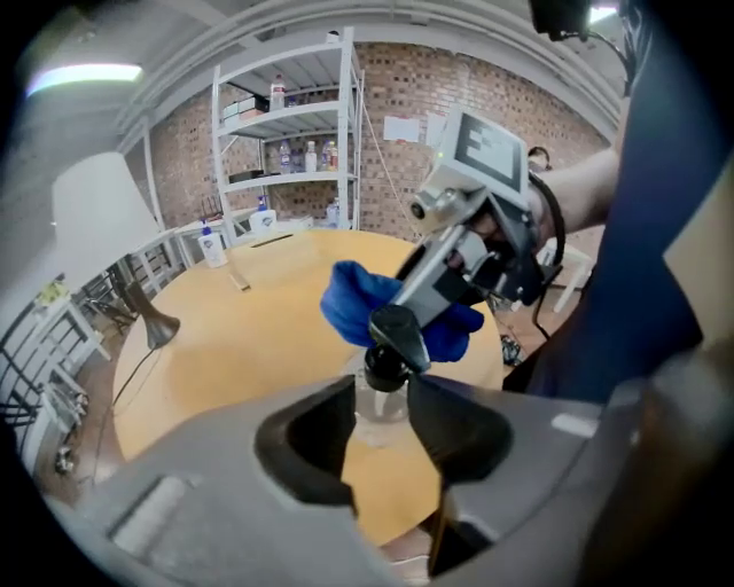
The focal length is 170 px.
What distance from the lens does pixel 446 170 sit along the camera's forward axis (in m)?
0.105

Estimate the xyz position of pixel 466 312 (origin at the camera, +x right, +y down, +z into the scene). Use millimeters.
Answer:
(80, 20, 141)

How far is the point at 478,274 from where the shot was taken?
12.9 centimetres

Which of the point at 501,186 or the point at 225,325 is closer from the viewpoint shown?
the point at 501,186

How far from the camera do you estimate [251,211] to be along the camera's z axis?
1419 mm

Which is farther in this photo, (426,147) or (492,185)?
(426,147)

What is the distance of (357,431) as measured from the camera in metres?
0.168

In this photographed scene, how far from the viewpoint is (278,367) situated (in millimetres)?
227

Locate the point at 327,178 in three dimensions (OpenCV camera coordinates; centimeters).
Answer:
(-27.8, -65.4, 88.8)

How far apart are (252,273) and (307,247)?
0.174m

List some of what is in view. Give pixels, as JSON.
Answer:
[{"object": "clear plastic soap dispenser", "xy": [375, 401]}]

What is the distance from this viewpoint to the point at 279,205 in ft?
5.058

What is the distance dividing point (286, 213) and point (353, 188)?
762 mm

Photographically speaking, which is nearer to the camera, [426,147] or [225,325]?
[225,325]

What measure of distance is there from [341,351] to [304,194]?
67.43 inches

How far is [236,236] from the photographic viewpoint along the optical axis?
1152mm

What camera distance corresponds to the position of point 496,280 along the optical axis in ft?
0.435

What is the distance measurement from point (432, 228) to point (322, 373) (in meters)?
0.232
